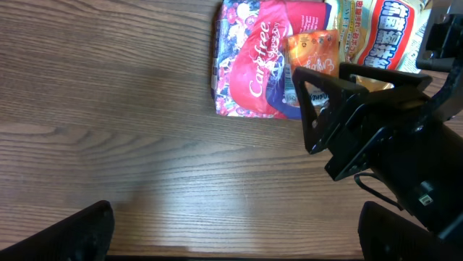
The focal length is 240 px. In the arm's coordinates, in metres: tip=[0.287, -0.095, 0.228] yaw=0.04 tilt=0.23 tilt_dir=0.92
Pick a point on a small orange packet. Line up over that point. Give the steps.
Small orange packet: at (311, 47)
Going straight down, the gripper lands at: (206, 108)
Gap right in the image ≈ 0.101 m
Gap up in the image ≈ 0.075 m
Image right, in the arm's axes = (cos(yaw), sin(yaw)) = (cos(0.04), sin(0.04)) = (0.999, 0.040)
Image up, in the arm's axes = (-sin(yaw), cos(yaw)) = (-0.040, 0.999)
Move = gap right · image right + gap up · image up = 0.101 · (0.999, 0.040) + 0.075 · (-0.040, 0.999) = (0.098, 0.079) m
Goal = tip + move = (0.287, -0.095) + (0.098, 0.079) = (0.385, -0.016) m
Distance to move = √(0.098² + 0.079²) = 0.126 m
Lined up to begin with (within 0.02 m)? 0.126 ≥ 0.02, so no
